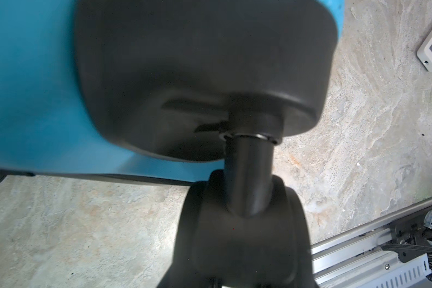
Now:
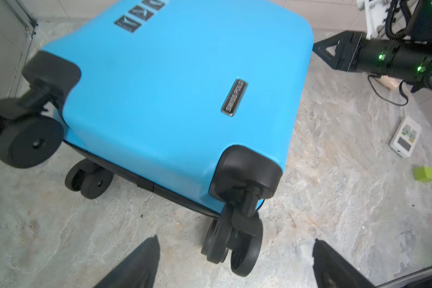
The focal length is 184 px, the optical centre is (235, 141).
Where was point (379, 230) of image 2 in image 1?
[376, 165]
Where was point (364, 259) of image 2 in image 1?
[351, 200]
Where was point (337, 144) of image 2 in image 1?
[344, 53]
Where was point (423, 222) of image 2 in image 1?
[427, 154]
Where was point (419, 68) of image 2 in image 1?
moved
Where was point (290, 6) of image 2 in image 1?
out of view
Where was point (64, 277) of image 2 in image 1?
out of view
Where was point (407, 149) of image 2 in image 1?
out of view
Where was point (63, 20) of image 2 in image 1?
out of view
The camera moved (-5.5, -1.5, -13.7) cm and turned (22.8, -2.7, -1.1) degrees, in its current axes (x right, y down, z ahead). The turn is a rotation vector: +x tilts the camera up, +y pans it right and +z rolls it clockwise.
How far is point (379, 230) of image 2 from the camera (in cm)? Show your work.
Match in image 1: (376, 165)
Lens distortion: small, but non-square pixels can throw off triangulation
Depth ≈ 42.7 cm
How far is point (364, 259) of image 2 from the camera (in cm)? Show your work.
Match in image 1: (351, 200)
Lens distortion: small, but non-square pixels can throw off triangulation
Depth ≈ 39.4 cm
